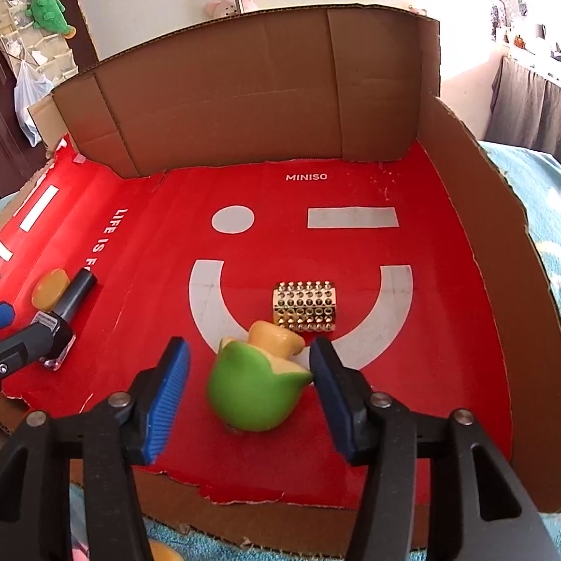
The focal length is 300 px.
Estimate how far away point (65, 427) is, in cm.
6.5
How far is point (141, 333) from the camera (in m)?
0.169
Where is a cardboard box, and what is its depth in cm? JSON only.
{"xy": [305, 82], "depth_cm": 19.5}
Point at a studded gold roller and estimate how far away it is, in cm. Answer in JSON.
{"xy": [302, 307], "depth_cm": 13.5}
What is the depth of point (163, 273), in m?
0.197
